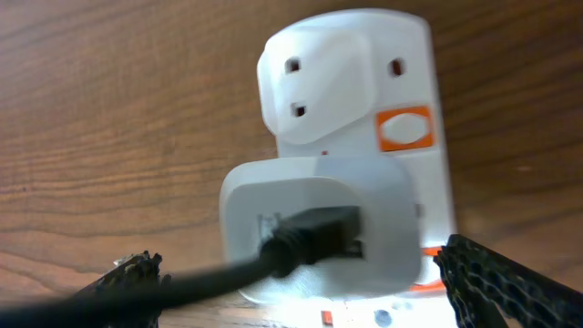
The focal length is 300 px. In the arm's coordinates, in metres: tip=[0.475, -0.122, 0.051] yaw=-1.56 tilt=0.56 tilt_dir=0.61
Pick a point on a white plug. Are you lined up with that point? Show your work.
White plug: at (274, 188)
Where the gripper would land: (288, 271)
Offset right in the image ≈ -0.004 m
Offset up in the image ≈ 0.026 m
Image right, in the arm's axes = (cos(yaw), sin(yaw)) = (cos(-1.56), sin(-1.56)) = (0.011, -1.000)
Image up, in the arm's axes = (-sin(yaw), cos(yaw)) = (1.000, 0.011)
Move = offset right · image right + offset up · image up = -0.004 · (0.011, -1.000) + 0.026 · (1.000, 0.011) = (0.026, 0.004) m
Goal = tip + move = (0.475, -0.122) + (0.026, 0.004) = (0.501, -0.118) m
Length of the move = √(0.026² + 0.004²) = 0.026 m
Lined up (within 0.02 m)? 0.026 ≥ 0.02, so no
